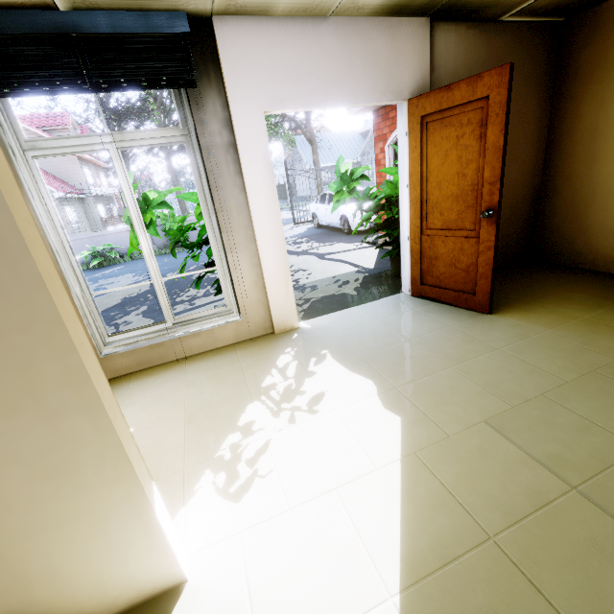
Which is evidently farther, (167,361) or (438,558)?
(167,361)

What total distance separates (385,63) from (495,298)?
2.65 metres

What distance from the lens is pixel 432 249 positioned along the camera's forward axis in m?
3.40

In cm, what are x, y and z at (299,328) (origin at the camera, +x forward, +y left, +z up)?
(342, 8, -24)

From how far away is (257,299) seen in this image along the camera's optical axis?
10.6 ft

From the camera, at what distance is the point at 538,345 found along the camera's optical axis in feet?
8.18

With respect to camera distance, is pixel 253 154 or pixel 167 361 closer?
pixel 253 154

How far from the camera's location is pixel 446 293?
3.41 m

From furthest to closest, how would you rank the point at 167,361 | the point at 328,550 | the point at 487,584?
the point at 167,361 > the point at 328,550 > the point at 487,584

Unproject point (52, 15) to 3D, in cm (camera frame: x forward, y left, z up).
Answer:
(202, 168, 192)

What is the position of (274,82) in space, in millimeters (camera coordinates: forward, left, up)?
(2646, 277, 1931)

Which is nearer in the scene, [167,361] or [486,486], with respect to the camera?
[486,486]

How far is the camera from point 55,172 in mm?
23984

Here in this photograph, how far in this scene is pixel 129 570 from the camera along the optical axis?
1.18 m

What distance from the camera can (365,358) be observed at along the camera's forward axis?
2684 mm

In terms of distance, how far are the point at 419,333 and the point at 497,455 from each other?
1.42 meters

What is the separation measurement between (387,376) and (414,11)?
10.7 feet

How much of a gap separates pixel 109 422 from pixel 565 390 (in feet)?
8.30

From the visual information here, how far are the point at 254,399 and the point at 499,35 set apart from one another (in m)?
4.44

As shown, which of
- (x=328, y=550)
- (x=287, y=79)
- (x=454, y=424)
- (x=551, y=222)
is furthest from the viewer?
(x=551, y=222)

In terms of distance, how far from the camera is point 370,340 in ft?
9.72

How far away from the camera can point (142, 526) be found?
1136 mm

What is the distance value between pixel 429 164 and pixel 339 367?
226cm
